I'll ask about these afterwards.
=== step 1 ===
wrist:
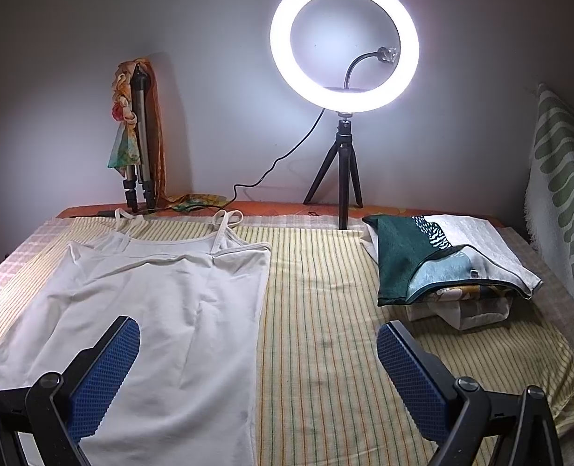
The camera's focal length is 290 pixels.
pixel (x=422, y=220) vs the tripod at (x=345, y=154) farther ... The tripod at (x=345, y=154).
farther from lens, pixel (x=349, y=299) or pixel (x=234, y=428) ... Pixel (x=349, y=299).
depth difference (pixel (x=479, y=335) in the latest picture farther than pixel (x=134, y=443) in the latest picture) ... 12.7 cm.
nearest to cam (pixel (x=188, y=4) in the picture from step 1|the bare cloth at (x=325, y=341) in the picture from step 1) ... The bare cloth at (x=325, y=341) in the picture from step 1.
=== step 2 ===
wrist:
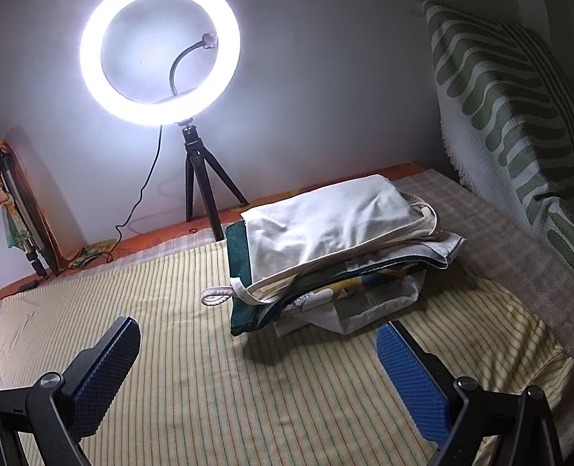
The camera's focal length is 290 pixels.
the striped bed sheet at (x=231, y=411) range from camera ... 23.5 cm.
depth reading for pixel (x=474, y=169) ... 50.1 cm.
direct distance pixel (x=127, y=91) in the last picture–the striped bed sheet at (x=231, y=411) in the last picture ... 53.1 cm.
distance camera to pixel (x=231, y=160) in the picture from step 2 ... 56.0 cm.
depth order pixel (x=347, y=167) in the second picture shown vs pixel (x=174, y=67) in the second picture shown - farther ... Pixel (x=347, y=167) in the second picture shown.
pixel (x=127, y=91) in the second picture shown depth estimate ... 42.1 cm.
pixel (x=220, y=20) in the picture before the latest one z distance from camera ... 44.1 cm.
